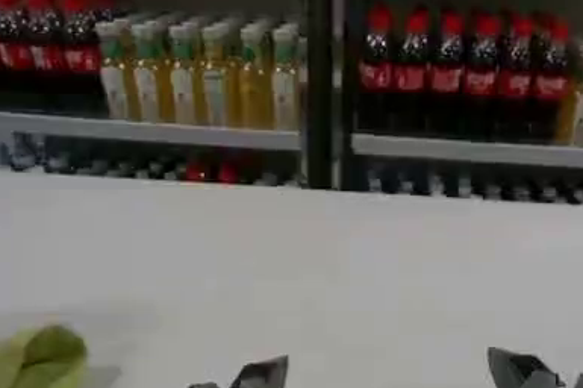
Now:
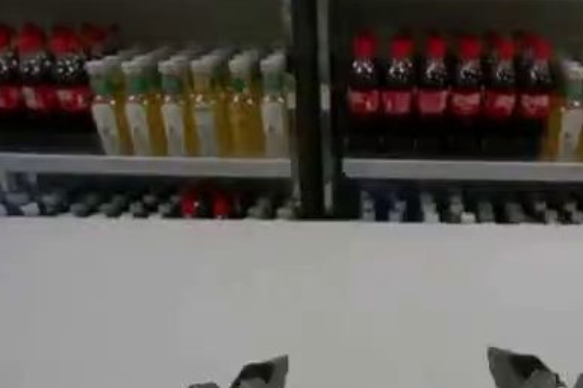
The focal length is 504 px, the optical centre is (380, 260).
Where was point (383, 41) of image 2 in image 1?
[399, 16]
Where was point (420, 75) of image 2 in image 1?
[434, 51]
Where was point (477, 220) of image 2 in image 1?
[485, 202]
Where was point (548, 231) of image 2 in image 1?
[558, 212]
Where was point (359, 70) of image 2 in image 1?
[373, 44]
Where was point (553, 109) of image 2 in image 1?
[568, 93]
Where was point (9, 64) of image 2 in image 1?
[18, 22]
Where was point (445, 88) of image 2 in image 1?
[459, 66]
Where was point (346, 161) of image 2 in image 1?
[355, 136]
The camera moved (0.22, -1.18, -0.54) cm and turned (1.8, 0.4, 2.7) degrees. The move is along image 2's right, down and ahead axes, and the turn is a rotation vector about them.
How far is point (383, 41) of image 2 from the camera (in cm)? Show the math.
Match in image 1: (399, 16)
Lens distortion: small
Without the rotation = (399, 16) rotated by (-1.8, -0.4, -2.7) degrees = (384, 35)
Shift in y = 35 - 41 = -6 px, too small to triangulate
Depth by eye ≈ 101.7 cm
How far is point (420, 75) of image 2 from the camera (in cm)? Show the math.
Match in image 1: (434, 51)
Lens distortion: small
Without the rotation = (434, 51) rotated by (-1.8, -0.4, -2.7) degrees = (420, 67)
Shift in y = 67 - 75 = -8 px, too small to triangulate
Depth by eye ≈ 103.1 cm
